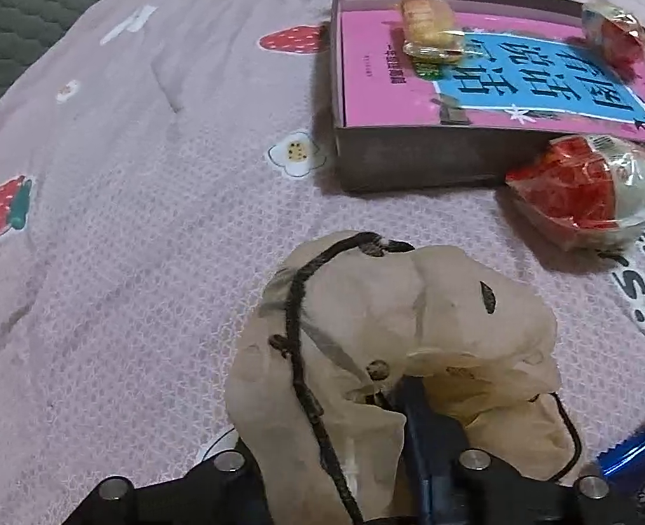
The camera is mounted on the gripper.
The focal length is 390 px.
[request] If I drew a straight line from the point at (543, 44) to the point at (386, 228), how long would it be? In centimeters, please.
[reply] 24.8
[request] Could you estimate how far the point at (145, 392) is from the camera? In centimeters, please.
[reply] 12.9
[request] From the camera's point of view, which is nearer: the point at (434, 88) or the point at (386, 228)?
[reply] point at (386, 228)
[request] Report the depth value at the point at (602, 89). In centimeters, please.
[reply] 21.9
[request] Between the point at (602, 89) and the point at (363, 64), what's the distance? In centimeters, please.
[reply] 18.2
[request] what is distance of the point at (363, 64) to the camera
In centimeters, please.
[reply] 24.4
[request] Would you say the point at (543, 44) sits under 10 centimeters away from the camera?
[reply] No.
